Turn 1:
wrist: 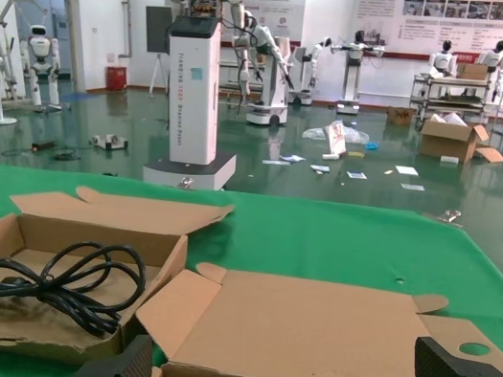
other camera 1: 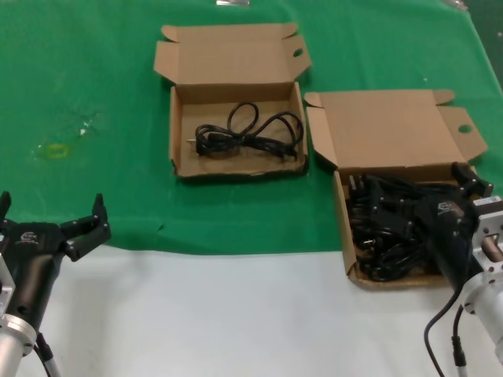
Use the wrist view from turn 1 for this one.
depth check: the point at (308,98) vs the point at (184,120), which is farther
Looks like the point at (308,98).

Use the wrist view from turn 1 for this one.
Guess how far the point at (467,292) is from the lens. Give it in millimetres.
Estimated at 498 millimeters.

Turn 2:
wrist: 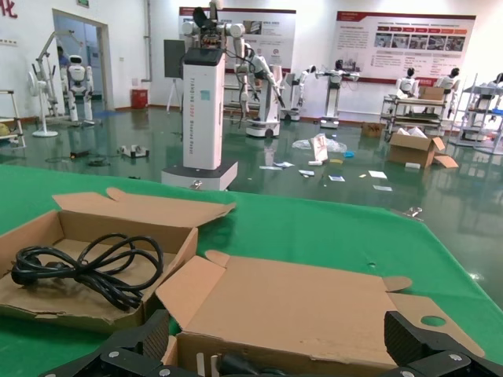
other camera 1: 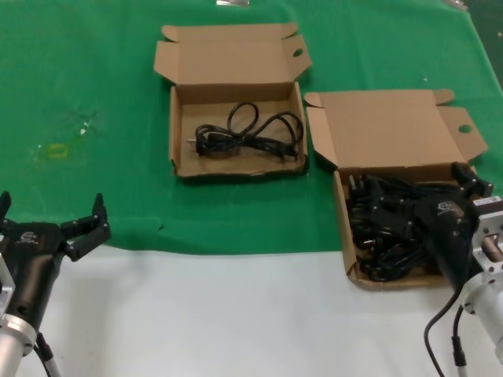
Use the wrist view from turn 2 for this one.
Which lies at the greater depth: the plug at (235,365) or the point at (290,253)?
My answer is the point at (290,253).

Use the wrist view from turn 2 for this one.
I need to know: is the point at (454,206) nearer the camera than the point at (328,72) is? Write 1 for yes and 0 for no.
1

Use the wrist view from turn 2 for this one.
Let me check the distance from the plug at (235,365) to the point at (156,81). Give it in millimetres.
~7771 millimeters

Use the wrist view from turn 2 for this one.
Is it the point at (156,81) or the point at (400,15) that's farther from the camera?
The point at (156,81).

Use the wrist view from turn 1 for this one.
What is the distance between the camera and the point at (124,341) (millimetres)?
It's about 330 millimeters away.

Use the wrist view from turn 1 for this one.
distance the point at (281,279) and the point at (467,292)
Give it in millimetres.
I'd say 252 millimeters.

